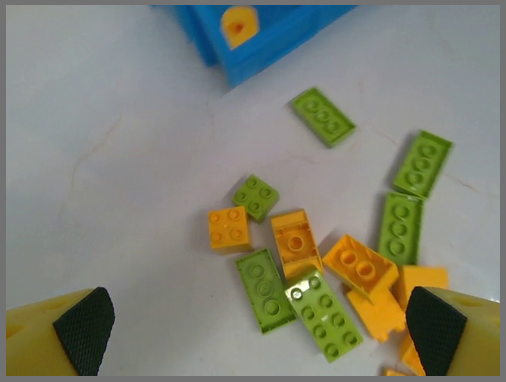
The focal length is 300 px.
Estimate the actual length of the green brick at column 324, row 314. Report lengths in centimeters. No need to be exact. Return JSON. {"answer_cm": 7}
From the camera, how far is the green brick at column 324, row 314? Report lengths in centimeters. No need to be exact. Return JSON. {"answer_cm": 23}
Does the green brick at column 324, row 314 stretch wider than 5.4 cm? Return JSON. {"answer": false}
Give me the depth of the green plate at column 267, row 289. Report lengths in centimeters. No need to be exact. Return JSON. {"answer_cm": 25}
